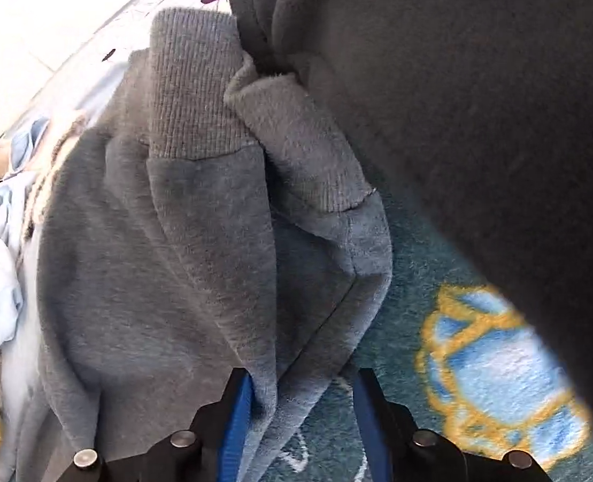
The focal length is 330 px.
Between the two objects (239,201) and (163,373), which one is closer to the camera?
(239,201)

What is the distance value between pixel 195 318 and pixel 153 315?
0.019m

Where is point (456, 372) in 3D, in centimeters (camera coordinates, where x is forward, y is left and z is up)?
(10.5, -6.0, -4.7)

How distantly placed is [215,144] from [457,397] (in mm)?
119

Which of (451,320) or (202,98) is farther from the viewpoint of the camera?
(451,320)

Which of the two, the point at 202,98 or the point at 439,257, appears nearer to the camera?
the point at 202,98

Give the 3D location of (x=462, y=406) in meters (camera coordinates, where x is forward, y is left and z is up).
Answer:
(0.099, -0.062, -0.059)

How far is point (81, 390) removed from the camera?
0.392 feet

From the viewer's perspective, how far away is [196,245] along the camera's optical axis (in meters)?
0.097

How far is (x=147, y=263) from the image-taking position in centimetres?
12.5

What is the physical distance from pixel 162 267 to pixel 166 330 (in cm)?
2.6

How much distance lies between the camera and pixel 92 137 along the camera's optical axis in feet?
0.432

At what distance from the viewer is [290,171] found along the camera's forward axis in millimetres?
101

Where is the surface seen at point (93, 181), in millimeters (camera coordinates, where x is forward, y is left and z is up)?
(129, 92, 30)

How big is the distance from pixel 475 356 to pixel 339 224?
71mm

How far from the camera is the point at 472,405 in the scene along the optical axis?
9.7cm

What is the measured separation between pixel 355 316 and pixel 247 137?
75mm

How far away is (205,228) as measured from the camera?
9.6cm

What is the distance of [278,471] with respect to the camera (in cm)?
11.2

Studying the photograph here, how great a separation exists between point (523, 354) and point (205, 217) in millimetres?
122

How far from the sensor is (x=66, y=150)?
8.00 inches
